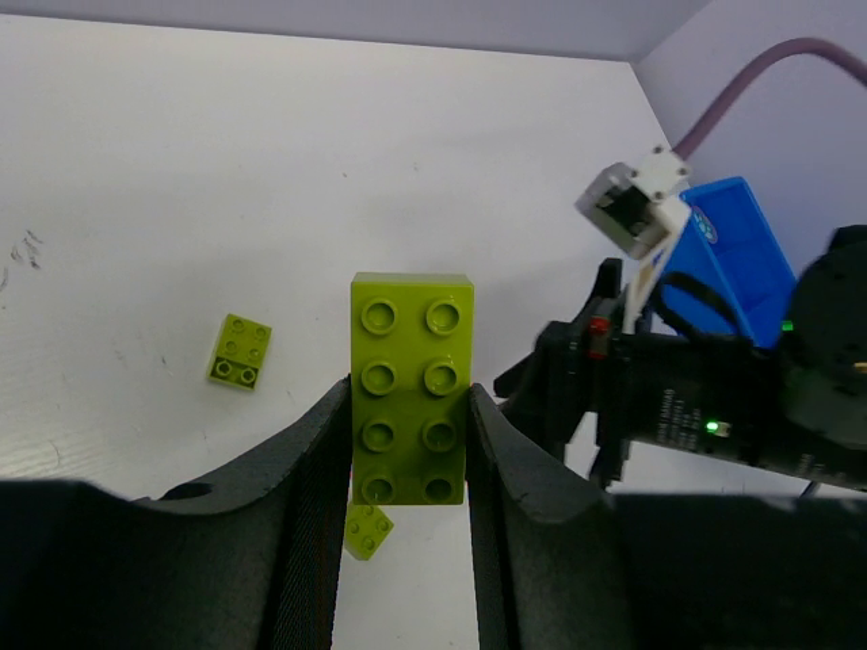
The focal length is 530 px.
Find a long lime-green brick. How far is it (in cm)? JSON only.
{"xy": [409, 339], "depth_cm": 13.5}
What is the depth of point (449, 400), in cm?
13.9
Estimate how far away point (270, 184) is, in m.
0.429
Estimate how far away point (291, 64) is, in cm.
47.8
